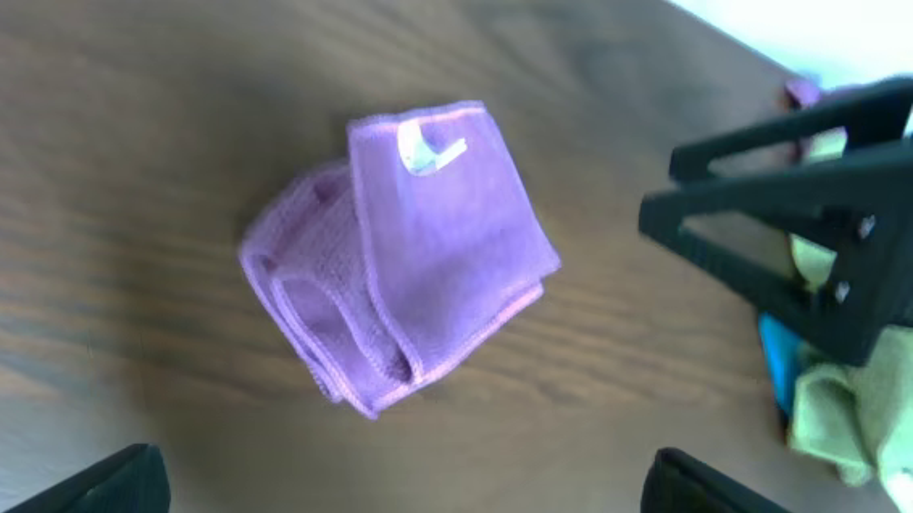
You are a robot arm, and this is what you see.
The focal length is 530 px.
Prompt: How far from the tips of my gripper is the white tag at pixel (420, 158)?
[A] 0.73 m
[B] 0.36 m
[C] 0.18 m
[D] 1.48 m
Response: [C] 0.18 m

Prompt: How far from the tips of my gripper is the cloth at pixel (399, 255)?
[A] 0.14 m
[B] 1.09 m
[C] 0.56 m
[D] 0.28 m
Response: [A] 0.14 m

